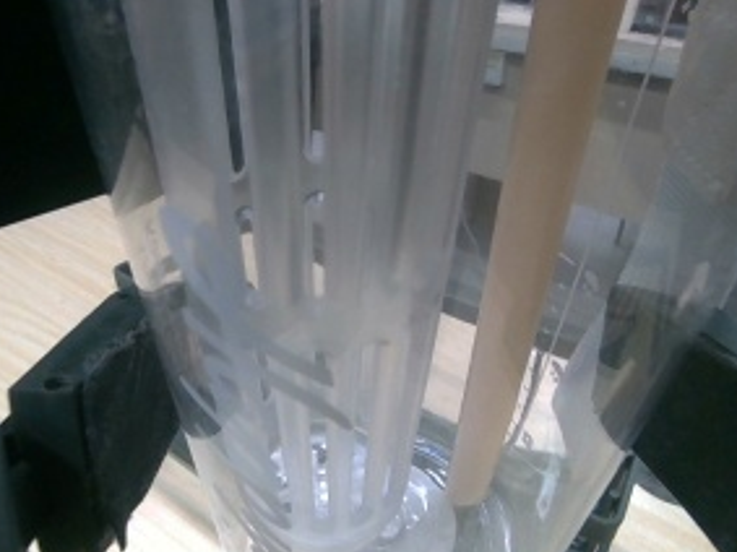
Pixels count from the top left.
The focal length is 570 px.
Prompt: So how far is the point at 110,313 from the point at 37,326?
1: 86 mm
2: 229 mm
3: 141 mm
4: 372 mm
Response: 4

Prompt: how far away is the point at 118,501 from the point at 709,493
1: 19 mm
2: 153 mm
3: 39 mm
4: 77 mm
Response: 4

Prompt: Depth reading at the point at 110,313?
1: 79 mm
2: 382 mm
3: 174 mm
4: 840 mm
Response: 1

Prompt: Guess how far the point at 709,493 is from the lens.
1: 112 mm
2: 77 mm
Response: 2

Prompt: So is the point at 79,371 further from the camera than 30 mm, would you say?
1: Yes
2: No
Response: 1

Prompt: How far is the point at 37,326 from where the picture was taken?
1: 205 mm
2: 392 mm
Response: 2

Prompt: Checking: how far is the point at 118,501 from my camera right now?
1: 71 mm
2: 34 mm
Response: 1

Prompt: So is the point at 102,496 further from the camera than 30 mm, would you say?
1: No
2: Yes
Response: 2

